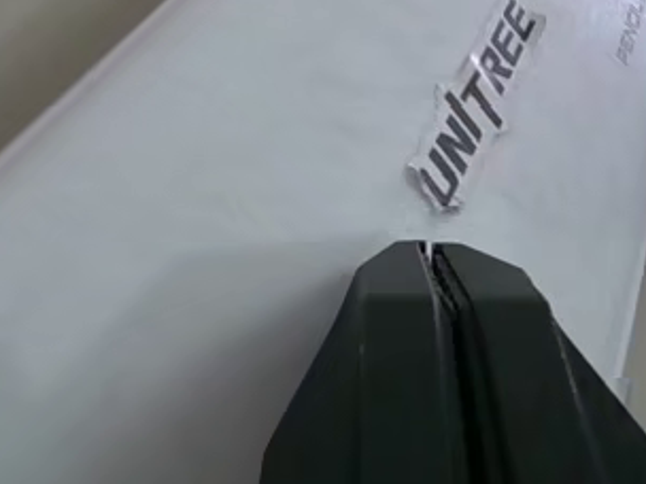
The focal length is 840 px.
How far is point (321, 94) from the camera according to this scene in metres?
0.110

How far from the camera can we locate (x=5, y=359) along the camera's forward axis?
77 millimetres

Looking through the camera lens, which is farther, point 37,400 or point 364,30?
point 364,30

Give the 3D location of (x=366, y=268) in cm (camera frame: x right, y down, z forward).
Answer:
(0.5, 0.3, 9.3)

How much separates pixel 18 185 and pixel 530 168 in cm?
7.7

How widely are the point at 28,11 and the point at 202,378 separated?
60mm

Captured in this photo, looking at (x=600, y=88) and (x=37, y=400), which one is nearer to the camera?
(x=37, y=400)

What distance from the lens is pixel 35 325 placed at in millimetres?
80

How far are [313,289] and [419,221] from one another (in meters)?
0.022

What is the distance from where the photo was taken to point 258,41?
0.356 feet

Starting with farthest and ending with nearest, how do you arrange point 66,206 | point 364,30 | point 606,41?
point 606,41
point 364,30
point 66,206

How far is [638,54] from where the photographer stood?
161 millimetres

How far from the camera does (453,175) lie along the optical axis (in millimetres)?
119

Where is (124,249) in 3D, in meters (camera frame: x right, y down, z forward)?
(-0.020, 0.001, 0.087)

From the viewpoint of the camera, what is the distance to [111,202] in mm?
89

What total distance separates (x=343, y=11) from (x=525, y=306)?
0.061 m

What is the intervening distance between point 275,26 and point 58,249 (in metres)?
0.045

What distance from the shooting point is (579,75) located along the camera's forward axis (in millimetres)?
146

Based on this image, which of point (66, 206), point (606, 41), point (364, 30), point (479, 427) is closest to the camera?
point (479, 427)

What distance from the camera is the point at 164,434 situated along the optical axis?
82 mm

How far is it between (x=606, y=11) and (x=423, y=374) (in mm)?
117

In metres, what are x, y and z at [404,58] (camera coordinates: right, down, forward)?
(0.012, -0.027, 0.122)

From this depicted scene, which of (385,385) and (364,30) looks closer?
(385,385)
